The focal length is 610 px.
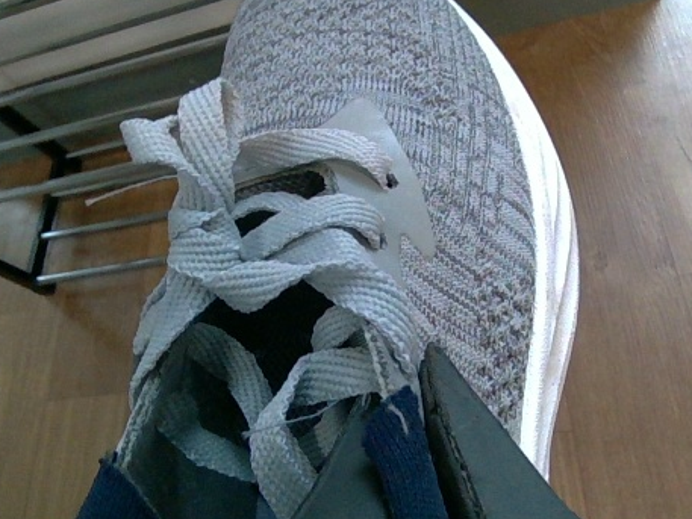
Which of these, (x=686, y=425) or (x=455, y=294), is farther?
(x=686, y=425)

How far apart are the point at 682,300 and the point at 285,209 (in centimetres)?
51.1

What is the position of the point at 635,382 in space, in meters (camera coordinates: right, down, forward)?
(0.243, 0.103, 0.503)

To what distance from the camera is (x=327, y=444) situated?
3.97 inches

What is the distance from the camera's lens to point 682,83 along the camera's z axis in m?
0.594

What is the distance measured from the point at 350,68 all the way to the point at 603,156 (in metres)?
0.507

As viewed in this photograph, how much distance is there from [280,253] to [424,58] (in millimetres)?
75

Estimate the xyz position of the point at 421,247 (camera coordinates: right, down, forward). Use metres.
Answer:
(0.015, -0.003, 0.122)

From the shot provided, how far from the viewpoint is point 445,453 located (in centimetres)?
7.5

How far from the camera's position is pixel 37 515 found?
64.8 cm

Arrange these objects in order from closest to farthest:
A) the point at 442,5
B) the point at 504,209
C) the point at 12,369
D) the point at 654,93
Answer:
1. the point at 504,209
2. the point at 442,5
3. the point at 654,93
4. the point at 12,369

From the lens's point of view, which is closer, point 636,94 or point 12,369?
point 636,94

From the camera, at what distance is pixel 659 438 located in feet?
1.577

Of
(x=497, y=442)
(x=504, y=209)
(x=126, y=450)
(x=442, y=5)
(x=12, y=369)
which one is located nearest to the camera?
(x=497, y=442)

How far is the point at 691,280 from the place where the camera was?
0.520 meters

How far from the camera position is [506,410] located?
4.45 inches

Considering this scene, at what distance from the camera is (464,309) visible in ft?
0.389

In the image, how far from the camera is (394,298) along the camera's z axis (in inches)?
3.66

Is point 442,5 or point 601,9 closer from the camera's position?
point 442,5

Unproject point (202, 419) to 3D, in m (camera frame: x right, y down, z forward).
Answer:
(-0.027, 0.030, 0.117)

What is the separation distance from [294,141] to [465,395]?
6.1 cm

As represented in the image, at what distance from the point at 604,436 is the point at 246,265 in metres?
0.481
